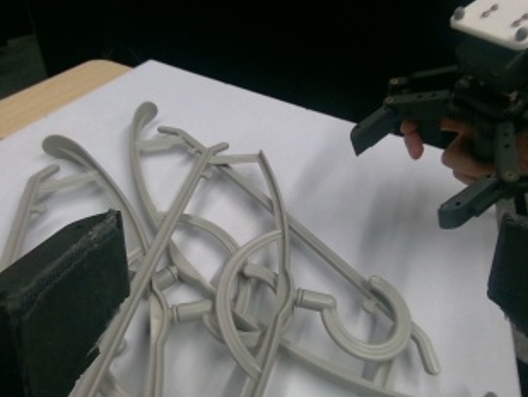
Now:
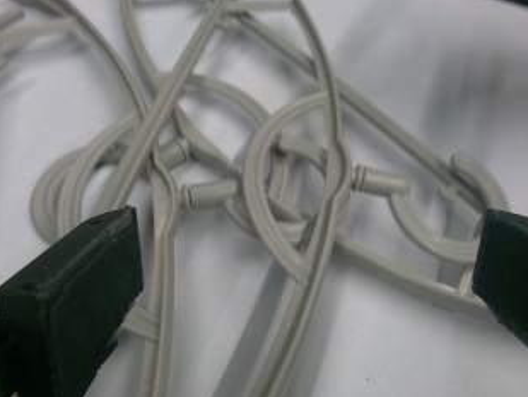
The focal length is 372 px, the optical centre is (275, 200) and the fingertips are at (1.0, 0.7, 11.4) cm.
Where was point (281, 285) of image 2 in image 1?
[243, 381]
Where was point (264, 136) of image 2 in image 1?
[233, 263]
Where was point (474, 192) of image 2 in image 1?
[386, 305]
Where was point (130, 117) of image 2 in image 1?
[136, 251]
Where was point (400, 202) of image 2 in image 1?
[328, 316]
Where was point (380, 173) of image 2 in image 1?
[314, 293]
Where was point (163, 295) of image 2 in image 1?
[155, 389]
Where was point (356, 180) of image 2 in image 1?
[297, 299]
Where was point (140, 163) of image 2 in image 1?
[143, 288]
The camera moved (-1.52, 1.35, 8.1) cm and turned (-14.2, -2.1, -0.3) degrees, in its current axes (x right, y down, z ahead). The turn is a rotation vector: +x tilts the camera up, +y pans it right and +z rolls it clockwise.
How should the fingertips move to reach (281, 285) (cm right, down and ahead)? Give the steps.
Match in image 1: (243, 381)
Lens distortion: small
With the camera's turn undone = (243, 381) rotated by (14.2, 2.1, 0.3) degrees = (258, 277)
Shift in x = 258 − 281 = -23 px
Pixels from centre = 258 − 275 = -17 px
Depth = (focal length × move right − pixels from centre × move ahead) / shift = (372 × (-1.52) − (-17) × 8.1) / (-23) = (-565.44 − (-137.7)) / (-23) = -427.74 / (-23) = 18.6 cm
Right of the camera = (x − centre x) × depth / focal length = (281 − 275) × 18.6 / 372 = 0.3 cm
Down from the camera = (y − centre y) × depth / focal length = (285 − 200) × 18.6 / 372 = 4.3 cm
From the fingertips = (right, down, depth) − fingertips = (0.3, 4.3, 18.6) − (1.0, 0.7, 11.4) = (-0.7, 3.6, 7.2) cm
Between the fingers? no
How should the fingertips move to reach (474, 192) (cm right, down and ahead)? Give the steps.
Match in image 1: (386, 305)
Lens distortion: small
With the camera's turn undone = (386, 305) rotated by (14.2, 2.1, 0.3) degrees = (396, 211)
Shift in x = 396 − 474 = -78 px
Pixels from centre = 396 − 275 = 121 px
Depth = (focal length × move right − pixels from centre × move ahead) / shift = (372 × (-1.52) − 121 × 8.1) / (-78) = (-565.44 − 980.1) / (-78) = -1545.54 / (-78) = 19.8 cm
Right of the camera = (x − centre x) × depth / focal length = (474 − 275) × 19.8 / 372 = 10.6 cm
Down from the camera = (y − centre y) × depth / focal length = (192 − 200) × 19.8 / 372 = -0.4 cm
From the fingertips = (right, down, depth) − fingertips = (10.6, -0.4, 19.8) − (1.0, 0.7, 11.4) = (9.6, -1.1, 8.4) cm
Between the fingers? no
